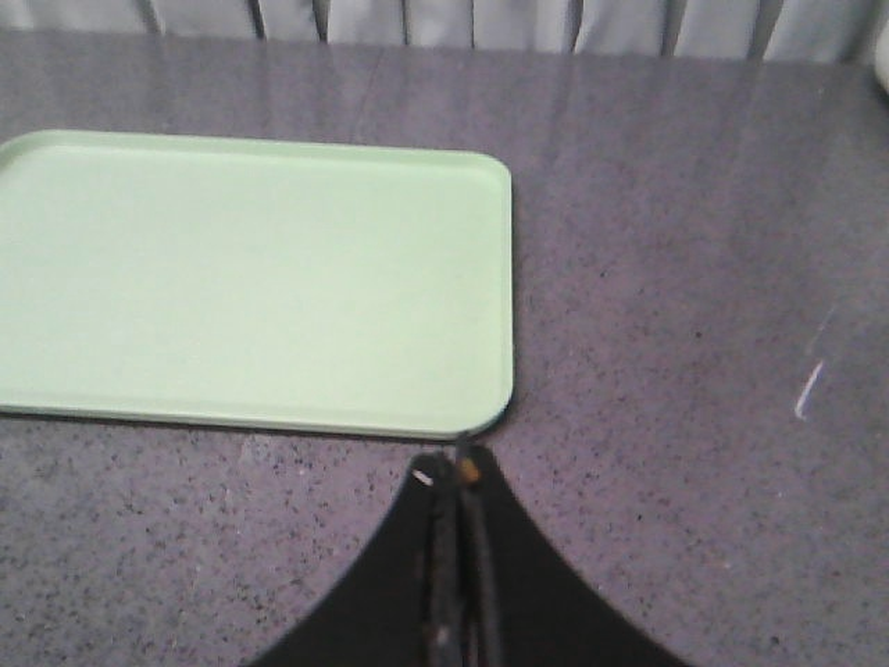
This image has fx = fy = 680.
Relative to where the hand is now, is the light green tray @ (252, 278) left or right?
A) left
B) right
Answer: A)
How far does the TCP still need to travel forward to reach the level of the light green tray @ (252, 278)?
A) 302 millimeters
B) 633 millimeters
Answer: A)
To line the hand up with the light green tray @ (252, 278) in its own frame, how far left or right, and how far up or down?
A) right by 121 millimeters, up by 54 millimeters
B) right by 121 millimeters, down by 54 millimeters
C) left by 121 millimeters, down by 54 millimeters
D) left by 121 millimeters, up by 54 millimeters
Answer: C)
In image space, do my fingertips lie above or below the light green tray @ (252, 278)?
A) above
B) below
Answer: B)
